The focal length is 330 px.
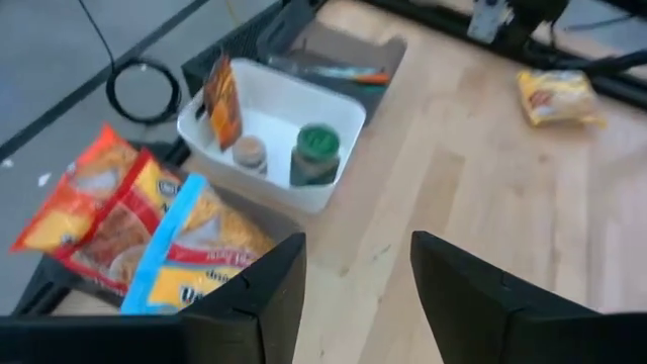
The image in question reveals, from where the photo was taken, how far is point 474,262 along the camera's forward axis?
0.263 feet

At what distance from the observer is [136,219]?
0.290 meters

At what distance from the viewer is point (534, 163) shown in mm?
505

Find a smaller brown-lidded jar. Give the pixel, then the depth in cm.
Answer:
[249, 153], 38.1 cm

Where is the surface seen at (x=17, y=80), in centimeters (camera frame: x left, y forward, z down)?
(144.2, 151.8, -49.1)

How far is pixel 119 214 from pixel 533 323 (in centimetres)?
31.4

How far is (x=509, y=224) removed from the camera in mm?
442

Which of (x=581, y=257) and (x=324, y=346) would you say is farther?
(x=581, y=257)

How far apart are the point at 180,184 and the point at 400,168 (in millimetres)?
291

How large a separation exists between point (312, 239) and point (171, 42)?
1831 mm

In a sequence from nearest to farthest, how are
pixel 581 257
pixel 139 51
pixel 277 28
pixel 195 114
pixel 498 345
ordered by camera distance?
pixel 498 345, pixel 195 114, pixel 581 257, pixel 277 28, pixel 139 51

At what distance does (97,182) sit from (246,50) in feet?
2.587

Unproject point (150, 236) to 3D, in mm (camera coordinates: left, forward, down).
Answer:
(159, 294, 46)

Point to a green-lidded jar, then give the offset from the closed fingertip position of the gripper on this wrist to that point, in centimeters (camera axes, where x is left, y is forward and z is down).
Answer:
(315, 153), offset (2.0, 22.0, -5.1)

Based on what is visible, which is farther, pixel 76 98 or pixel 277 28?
pixel 76 98

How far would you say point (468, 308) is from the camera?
0.072 m

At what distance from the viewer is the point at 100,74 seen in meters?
1.598

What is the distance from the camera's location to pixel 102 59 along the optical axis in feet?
5.412

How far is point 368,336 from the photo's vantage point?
351 millimetres

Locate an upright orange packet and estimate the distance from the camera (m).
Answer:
(223,99), 0.385 m
